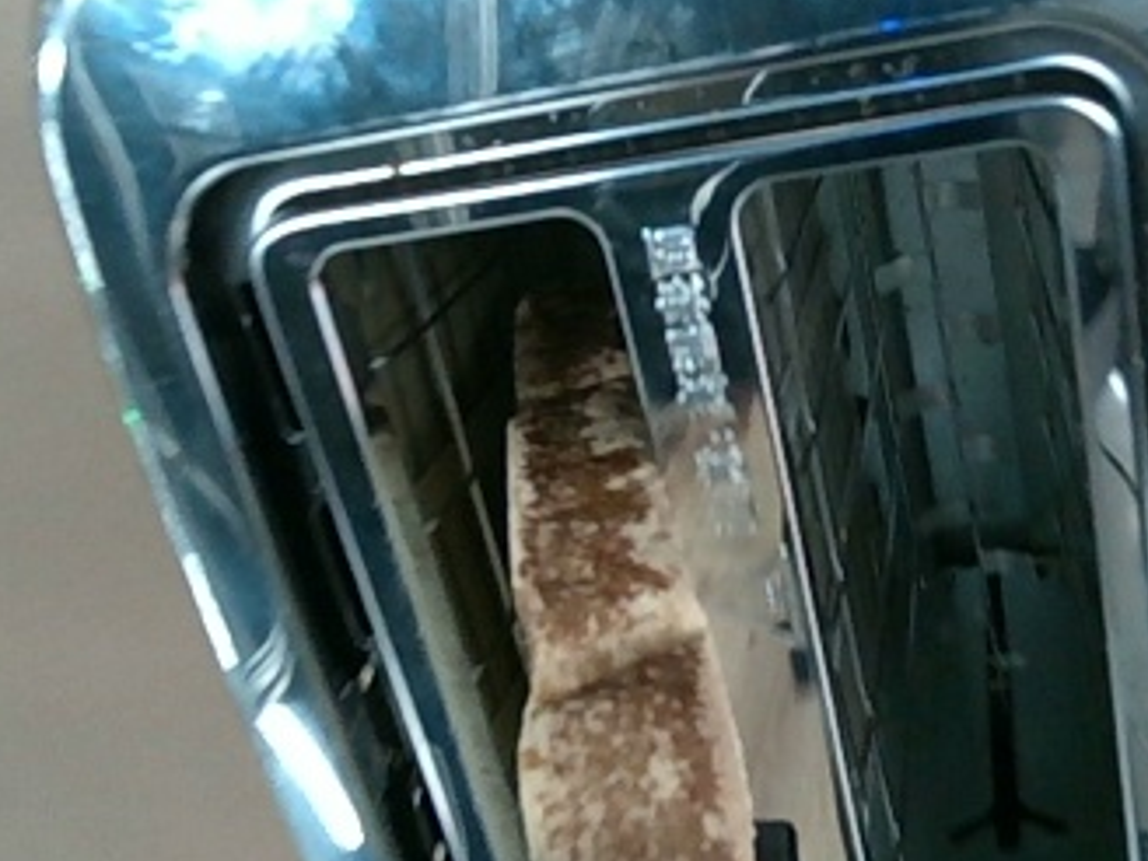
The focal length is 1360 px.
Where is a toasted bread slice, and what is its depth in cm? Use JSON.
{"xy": [628, 687], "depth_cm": 13.5}
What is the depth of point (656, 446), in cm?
16.6
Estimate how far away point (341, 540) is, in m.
0.182
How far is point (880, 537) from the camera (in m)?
0.271
